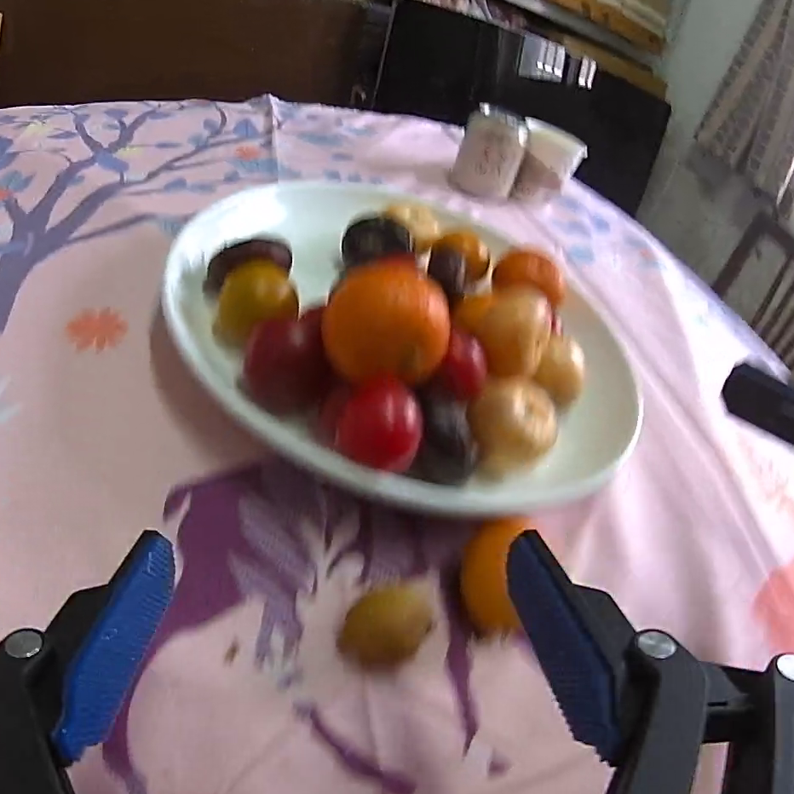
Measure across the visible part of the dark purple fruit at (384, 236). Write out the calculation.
Physical size ≈ 4.0 cm
Edge pixels: (342, 245), (408, 231)
Apparent size = √((408 − 342)² + (245 − 231)²) = 67 px
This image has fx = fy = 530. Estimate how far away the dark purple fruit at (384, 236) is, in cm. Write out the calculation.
Distance = focal length × physical size ÷ apparent size = 530 × 4.0 ÷ 67 = 31.6 cm
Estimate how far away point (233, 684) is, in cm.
14.6
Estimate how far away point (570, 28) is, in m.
1.107
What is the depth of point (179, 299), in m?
0.220
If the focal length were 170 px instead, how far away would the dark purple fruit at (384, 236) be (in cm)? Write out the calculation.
Distance = focal length × physical size ÷ apparent size = 170 × 4.0 ÷ 67 = 10.1 cm
